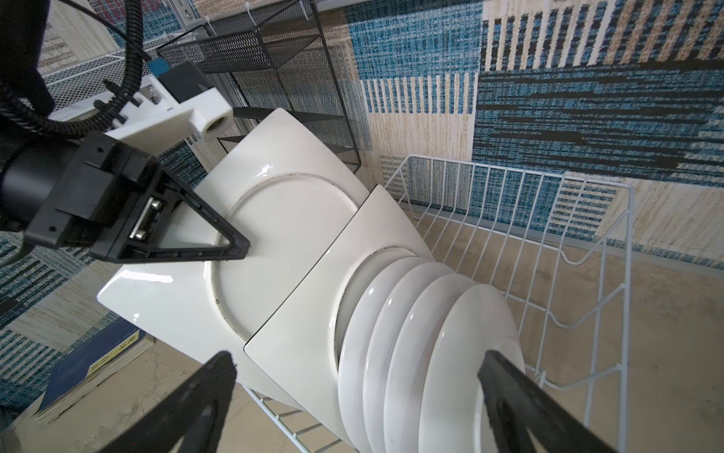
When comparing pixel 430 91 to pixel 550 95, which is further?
pixel 430 91

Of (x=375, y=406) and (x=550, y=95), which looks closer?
(x=375, y=406)

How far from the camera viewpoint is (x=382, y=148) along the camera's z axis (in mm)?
569

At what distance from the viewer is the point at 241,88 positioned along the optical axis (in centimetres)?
66.9

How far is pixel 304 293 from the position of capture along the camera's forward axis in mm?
227

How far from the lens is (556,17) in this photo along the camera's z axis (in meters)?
0.304

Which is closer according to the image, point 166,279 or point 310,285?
point 166,279

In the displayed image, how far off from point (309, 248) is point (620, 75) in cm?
41.5

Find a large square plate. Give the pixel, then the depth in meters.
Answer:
[289,235], 0.237 meters

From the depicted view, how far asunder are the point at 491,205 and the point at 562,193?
0.371 feet

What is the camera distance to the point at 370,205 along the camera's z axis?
11.38 inches

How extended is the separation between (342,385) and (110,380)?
517 millimetres

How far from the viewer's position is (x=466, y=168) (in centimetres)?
48.8

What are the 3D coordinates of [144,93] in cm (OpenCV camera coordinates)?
(-16.1, -9.2, 19.1)

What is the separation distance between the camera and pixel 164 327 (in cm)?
19.3

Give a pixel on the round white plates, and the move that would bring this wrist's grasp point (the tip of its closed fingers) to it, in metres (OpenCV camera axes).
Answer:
[451, 353], offset (0.073, 0.044, 0.104)

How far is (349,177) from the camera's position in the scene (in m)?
0.285

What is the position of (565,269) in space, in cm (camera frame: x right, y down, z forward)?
(33.1, 6.9, 40.5)

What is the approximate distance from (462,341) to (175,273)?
8.97 inches
